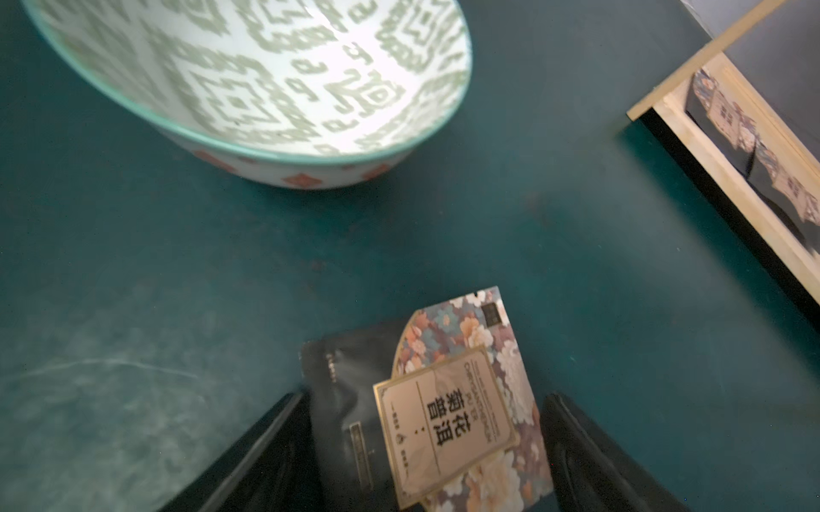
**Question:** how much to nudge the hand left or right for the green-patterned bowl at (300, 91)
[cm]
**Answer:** Left: 5.7 cm.

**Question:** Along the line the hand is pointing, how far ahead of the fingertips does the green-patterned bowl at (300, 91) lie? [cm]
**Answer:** 8.9 cm.

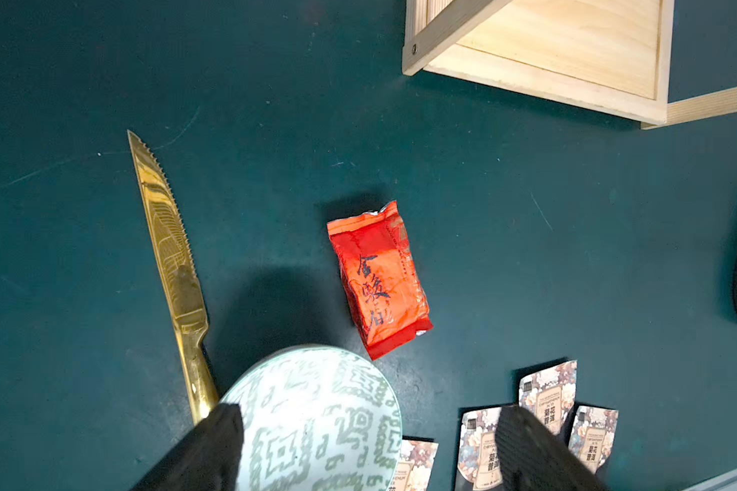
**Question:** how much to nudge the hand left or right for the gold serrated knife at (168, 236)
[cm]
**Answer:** Left: 12.3 cm.

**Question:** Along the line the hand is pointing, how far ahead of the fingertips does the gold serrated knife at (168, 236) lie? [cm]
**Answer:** 12.0 cm.

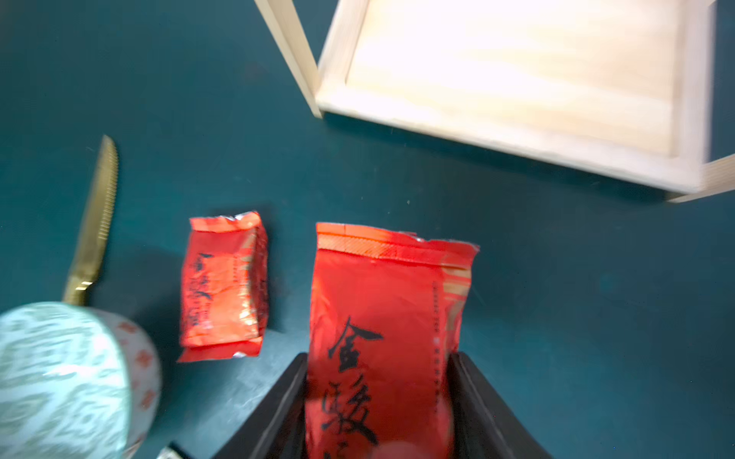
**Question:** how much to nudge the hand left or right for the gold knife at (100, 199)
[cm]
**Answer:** Left: 24.6 cm.

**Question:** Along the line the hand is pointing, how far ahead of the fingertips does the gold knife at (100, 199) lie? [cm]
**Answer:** 14.8 cm.

